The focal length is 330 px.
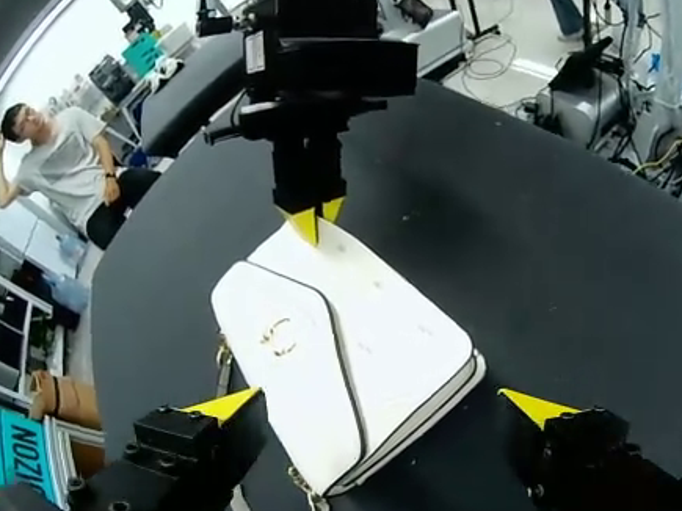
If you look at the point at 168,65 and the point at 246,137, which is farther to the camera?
the point at 168,65

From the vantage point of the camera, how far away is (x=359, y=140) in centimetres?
37.0

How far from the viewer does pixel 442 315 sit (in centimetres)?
17.4

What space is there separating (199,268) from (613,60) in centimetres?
137.5

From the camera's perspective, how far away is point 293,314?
22.6cm

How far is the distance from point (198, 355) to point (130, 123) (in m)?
4.692

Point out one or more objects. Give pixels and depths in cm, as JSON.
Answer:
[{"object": "small gold clasp", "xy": [279, 334], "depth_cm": 22.3}, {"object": "bag", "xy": [350, 362], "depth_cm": 18.9}]

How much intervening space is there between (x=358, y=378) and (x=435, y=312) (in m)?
0.058

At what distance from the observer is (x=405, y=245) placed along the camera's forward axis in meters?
0.272

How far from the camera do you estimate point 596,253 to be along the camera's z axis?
0.191m

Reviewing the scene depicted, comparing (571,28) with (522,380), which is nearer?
(522,380)

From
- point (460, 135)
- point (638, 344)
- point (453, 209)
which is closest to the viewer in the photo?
point (638, 344)

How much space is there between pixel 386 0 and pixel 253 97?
195.5cm

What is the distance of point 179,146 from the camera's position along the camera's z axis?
0.984 meters

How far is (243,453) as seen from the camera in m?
0.087

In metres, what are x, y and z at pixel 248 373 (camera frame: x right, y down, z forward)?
(-0.068, 0.083, 0.221)

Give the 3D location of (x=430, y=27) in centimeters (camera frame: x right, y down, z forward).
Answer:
(44.8, -128.6, 148.5)

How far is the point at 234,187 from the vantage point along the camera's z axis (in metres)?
0.450
